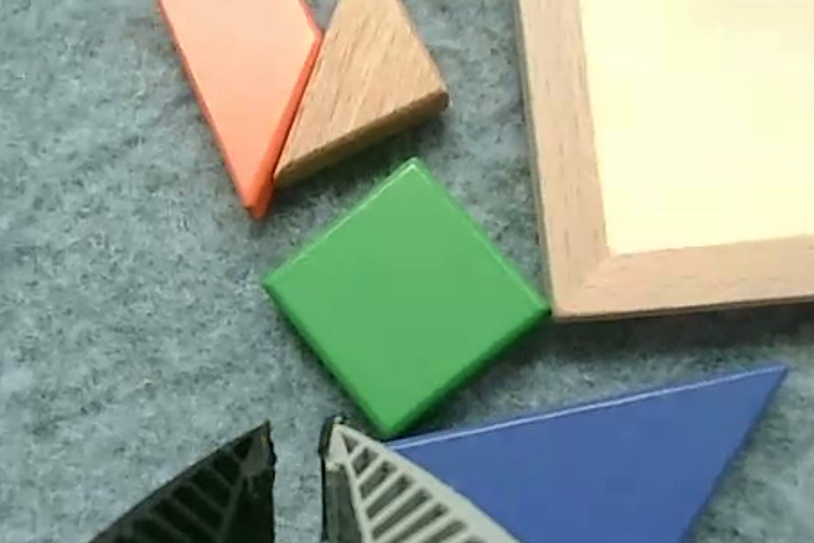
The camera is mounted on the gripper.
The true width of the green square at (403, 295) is 3.5 cm.
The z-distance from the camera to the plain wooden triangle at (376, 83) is 14.3 cm.
